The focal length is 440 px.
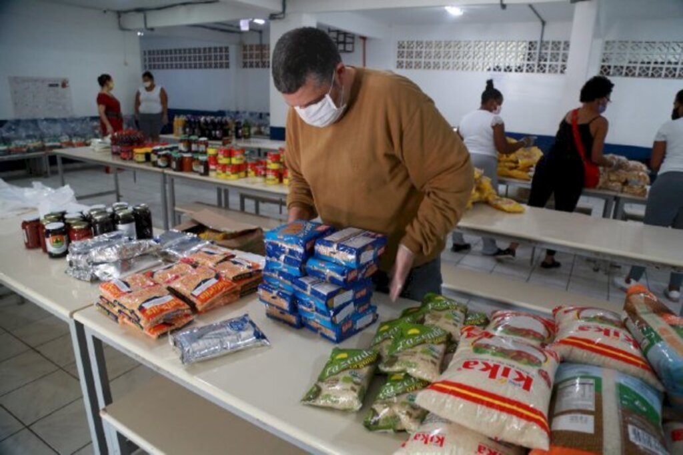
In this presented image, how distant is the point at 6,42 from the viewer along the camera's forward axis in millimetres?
7180

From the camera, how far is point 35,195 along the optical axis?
2.72 metres

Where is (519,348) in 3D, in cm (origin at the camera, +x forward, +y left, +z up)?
(90, -36, -25)

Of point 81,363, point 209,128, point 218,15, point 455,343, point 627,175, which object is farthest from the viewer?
point 218,15

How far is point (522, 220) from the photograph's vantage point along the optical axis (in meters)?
2.76

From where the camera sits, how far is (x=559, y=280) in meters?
3.97

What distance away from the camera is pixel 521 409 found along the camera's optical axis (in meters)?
0.75

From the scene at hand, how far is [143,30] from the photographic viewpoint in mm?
8602

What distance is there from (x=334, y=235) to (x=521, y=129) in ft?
26.0

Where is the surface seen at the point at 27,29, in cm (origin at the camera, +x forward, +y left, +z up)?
(739, 530, 335)

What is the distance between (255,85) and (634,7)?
303 inches

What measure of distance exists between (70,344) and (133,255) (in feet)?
4.80

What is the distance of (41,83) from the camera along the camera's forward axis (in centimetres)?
764

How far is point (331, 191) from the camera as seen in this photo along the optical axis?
1.55 metres

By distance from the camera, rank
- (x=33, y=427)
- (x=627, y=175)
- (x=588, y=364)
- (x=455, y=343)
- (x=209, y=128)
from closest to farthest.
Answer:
1. (x=588, y=364)
2. (x=455, y=343)
3. (x=33, y=427)
4. (x=627, y=175)
5. (x=209, y=128)

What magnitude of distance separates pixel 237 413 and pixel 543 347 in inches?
28.5

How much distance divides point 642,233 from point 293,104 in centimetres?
230

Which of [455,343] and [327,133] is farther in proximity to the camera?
[327,133]

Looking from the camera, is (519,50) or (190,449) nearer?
(190,449)

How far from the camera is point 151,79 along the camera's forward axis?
7277mm

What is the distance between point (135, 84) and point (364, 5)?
528 centimetres

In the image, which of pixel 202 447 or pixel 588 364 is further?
pixel 202 447

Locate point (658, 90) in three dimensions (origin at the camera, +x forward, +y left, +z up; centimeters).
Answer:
(695, -504, 218)
